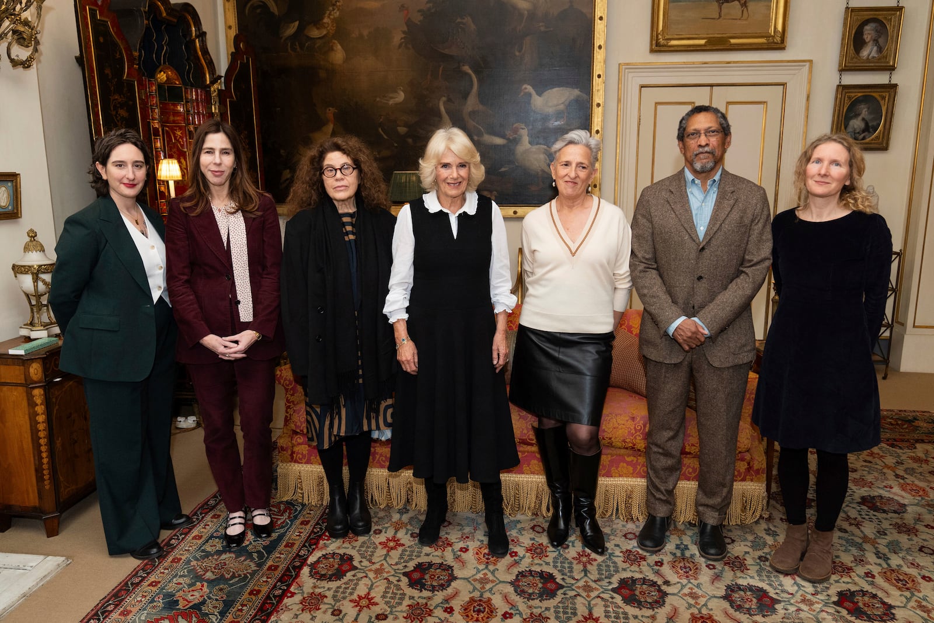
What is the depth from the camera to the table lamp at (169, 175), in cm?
423.8
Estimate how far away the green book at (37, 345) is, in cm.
285.0
